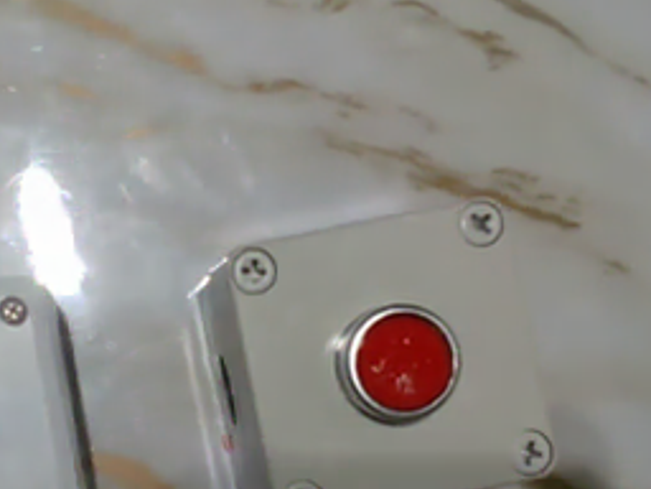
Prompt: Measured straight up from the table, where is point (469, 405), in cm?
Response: 8.6 cm.

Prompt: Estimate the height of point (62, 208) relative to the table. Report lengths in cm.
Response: 0.0 cm.

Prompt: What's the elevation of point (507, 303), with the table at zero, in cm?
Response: 8.5 cm.

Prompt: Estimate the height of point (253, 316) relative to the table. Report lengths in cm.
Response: 8.5 cm.

